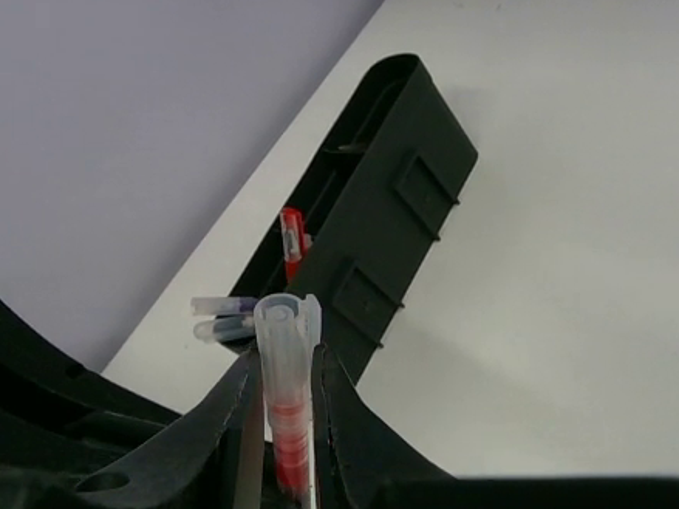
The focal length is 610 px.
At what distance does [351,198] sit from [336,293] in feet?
0.201

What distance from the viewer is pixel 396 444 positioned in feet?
0.290

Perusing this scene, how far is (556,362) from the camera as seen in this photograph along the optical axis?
354mm

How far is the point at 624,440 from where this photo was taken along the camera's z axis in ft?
1.014

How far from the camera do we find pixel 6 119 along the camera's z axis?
0.551 metres

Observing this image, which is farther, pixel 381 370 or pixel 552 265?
pixel 381 370

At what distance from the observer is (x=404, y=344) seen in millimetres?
426

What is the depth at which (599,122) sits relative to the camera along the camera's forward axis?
436 mm

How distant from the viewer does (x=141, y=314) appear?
0.680 m

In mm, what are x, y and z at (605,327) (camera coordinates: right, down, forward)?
(150, 41, 349)

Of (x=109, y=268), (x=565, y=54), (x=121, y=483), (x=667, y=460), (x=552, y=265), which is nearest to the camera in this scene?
(x=121, y=483)

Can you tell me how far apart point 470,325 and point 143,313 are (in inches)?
16.41

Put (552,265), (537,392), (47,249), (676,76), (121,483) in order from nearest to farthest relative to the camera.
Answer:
(121,483) < (537,392) < (552,265) < (676,76) < (47,249)

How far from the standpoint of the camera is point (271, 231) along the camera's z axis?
1.367 feet

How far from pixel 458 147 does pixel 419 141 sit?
4.6cm

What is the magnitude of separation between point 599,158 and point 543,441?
0.197 meters

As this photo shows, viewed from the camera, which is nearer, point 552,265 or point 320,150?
point 552,265

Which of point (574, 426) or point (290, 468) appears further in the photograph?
point (574, 426)

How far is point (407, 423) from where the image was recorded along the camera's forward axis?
38.8 centimetres

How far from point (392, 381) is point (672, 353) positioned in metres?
0.169

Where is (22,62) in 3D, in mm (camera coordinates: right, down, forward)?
(-288, -174, 547)

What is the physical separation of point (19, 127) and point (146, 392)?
275 millimetres

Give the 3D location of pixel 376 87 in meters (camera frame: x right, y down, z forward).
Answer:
(0.027, -0.124, 0.466)
